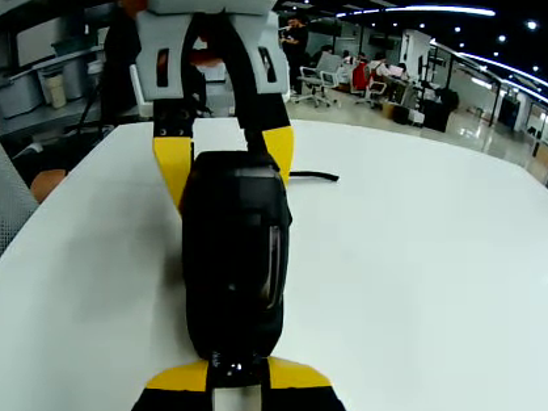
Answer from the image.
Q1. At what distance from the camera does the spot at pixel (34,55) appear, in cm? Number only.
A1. 137.6

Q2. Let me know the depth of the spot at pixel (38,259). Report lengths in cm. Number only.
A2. 15.8

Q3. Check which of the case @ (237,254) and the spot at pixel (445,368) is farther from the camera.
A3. spot at pixel (445,368)

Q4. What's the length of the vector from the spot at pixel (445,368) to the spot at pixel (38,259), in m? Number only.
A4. 0.302

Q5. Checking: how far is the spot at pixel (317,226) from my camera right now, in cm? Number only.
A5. 23.4

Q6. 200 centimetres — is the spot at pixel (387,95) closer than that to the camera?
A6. no

